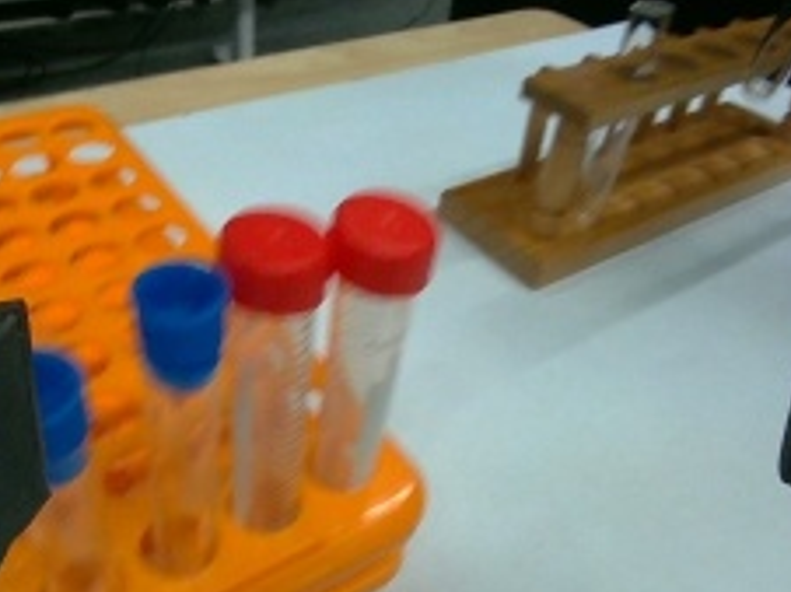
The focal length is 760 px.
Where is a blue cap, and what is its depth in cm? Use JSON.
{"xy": [183, 292], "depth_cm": 12.8}
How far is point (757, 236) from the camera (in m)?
0.384
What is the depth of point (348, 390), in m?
0.163
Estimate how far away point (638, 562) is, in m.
0.233
